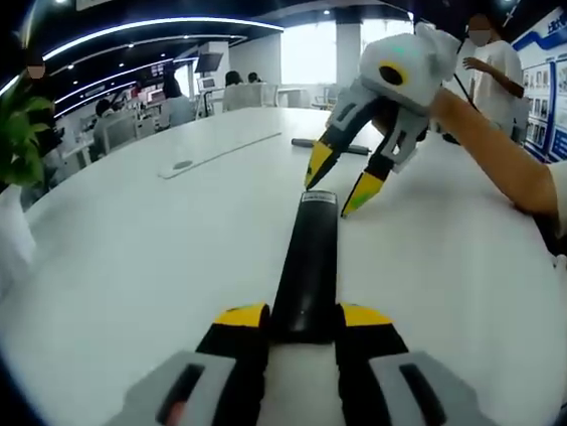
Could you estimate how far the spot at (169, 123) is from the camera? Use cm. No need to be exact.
Around 205 centimeters.
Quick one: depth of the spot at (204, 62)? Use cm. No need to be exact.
Around 255 centimeters.
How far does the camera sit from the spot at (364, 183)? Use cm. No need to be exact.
Around 18 centimeters.
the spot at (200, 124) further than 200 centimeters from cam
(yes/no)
No.
